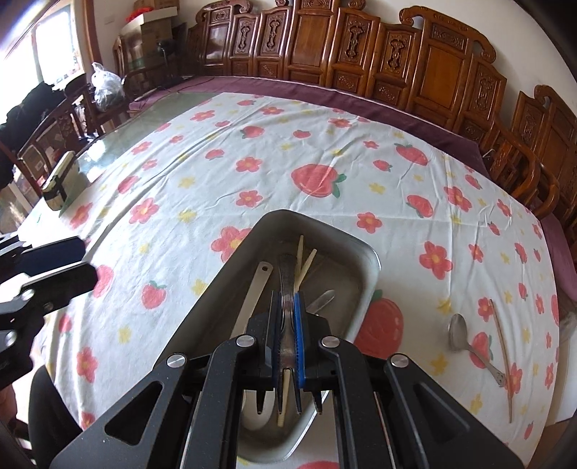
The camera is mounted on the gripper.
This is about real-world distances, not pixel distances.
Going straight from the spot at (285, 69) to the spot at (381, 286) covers 129.8 centimeters.
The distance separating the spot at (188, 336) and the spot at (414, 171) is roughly 43.3 centimeters.
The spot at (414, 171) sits 35.5 centimeters from the camera.
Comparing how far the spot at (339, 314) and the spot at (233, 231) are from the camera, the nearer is the spot at (339, 314).
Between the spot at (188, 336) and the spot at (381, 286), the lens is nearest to the spot at (188, 336).
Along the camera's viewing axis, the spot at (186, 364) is 6.4 centimeters out.
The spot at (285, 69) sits 98.7 centimeters from the camera.
